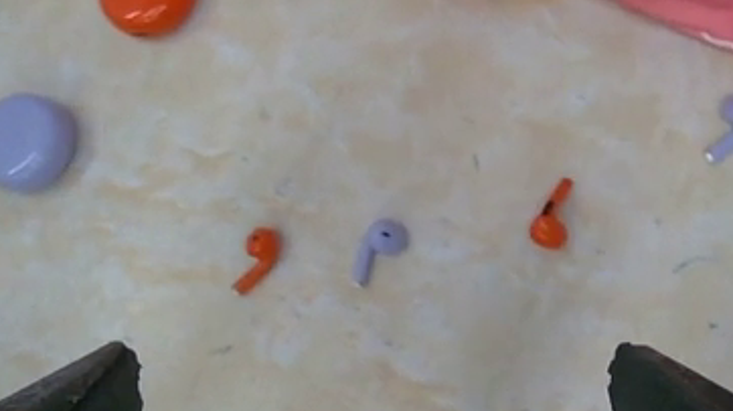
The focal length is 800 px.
To keep the lavender earbud @ <385, 237> from colliding with the glossy lavender round disc, which sideways direction in the image should it not be moved, left or right?
left

For the glossy lavender round disc to stay on its side of the gripper but get farther away, must it move right or left in the camera's view?
left

